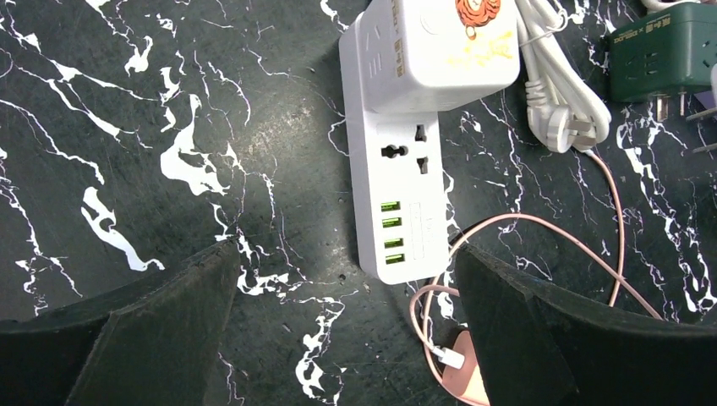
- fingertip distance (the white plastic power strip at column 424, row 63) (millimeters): 83
